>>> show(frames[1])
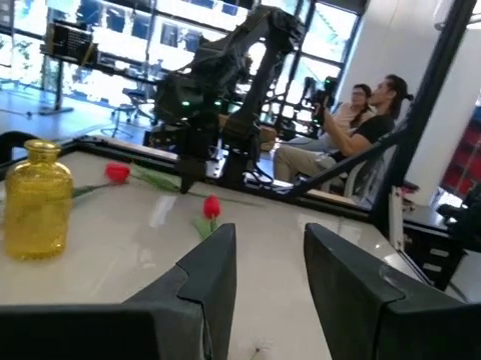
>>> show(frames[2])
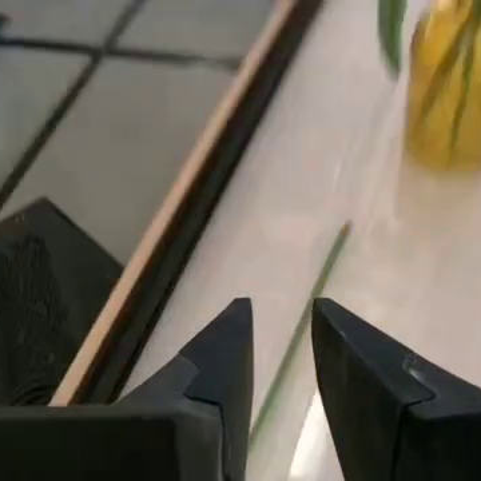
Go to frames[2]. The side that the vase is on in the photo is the right.
